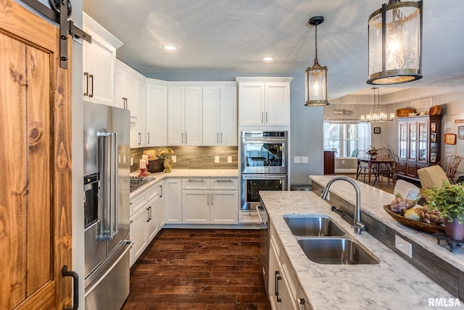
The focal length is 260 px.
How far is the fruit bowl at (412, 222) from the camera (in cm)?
131.0
